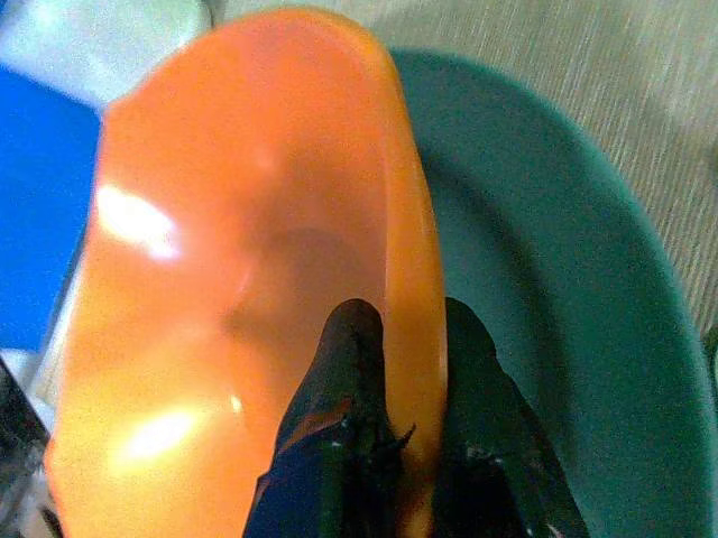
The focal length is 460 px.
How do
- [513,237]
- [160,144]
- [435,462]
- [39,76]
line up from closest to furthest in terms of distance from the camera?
[435,462], [513,237], [160,144], [39,76]

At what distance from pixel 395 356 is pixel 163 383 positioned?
156 millimetres

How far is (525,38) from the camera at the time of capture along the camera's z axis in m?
0.143

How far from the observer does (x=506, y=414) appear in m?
0.061

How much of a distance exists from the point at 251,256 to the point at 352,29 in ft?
0.363

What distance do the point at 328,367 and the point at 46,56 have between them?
275 millimetres

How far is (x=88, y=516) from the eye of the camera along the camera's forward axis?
0.558ft

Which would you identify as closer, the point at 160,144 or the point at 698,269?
the point at 698,269

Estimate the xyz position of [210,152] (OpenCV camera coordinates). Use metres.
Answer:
(-0.055, -0.041, 0.165)

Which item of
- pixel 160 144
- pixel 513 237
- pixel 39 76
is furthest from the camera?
pixel 39 76

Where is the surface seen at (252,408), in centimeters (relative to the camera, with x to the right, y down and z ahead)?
(-4.2, 5.6, 17.7)

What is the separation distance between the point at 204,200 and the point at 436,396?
142 millimetres

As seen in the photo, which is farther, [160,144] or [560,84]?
[160,144]

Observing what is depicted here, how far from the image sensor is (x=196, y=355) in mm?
190

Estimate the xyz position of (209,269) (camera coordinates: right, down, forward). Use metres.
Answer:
(-0.062, 0.002, 0.188)

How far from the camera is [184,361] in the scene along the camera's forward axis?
19.0cm

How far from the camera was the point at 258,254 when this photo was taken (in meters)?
0.179

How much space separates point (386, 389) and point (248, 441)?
13.1 cm

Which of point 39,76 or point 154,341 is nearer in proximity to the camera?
point 154,341

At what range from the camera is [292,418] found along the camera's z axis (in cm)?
6.6

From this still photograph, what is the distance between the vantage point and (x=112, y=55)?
0.260m

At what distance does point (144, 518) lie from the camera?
17.2 centimetres

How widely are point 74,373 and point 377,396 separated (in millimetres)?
167
